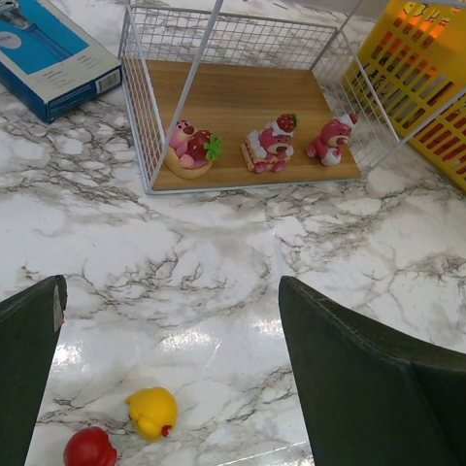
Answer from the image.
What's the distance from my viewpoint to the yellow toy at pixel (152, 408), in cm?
27.9 cm
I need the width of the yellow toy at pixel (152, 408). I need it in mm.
35 mm
